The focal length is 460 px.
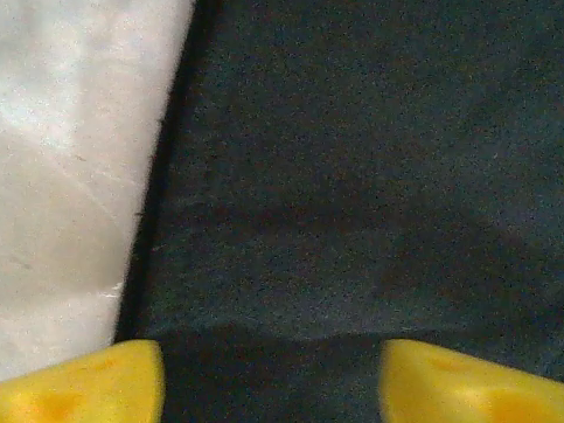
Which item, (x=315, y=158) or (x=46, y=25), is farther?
(x=315, y=158)

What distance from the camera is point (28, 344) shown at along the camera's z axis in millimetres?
101

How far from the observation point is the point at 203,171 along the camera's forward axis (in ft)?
0.326

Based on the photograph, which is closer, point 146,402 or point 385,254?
point 146,402

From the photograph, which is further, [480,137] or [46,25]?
[480,137]

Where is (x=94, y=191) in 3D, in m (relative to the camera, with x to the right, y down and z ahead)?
(-0.038, -0.004, 0.091)

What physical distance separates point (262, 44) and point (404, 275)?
0.080m

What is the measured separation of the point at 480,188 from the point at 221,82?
0.083 meters

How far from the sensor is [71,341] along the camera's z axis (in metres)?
0.105

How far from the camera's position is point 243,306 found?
117 millimetres

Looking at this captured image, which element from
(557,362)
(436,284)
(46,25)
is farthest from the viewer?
(557,362)

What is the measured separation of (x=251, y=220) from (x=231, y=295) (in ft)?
0.067

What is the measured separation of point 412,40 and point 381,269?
6.3cm

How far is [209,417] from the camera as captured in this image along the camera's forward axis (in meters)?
0.131

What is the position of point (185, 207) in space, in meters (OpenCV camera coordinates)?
(-0.022, -0.001, 0.101)

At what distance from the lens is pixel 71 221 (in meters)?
0.092

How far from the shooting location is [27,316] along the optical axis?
0.319 ft

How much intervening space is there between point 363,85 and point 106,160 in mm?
58

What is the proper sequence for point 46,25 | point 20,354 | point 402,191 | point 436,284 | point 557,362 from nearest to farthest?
point 46,25 → point 20,354 → point 402,191 → point 436,284 → point 557,362

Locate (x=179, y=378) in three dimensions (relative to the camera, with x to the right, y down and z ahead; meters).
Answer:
(-0.027, 0.043, 0.120)

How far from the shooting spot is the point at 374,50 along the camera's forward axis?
0.331 feet

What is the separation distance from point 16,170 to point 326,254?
7.5 centimetres

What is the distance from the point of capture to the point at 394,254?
13.2 cm
